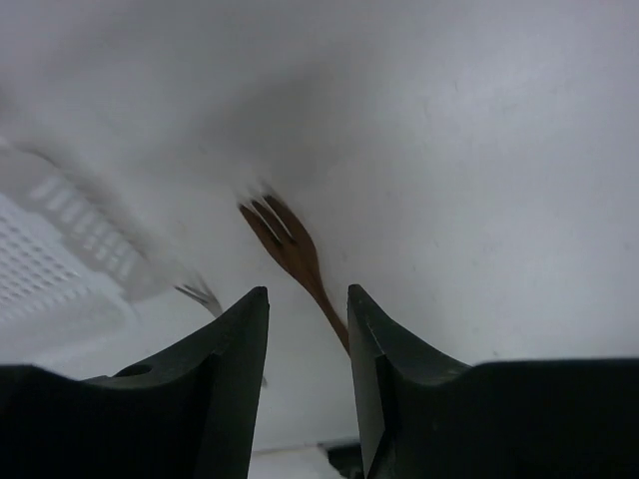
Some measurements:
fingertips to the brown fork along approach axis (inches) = 2.2
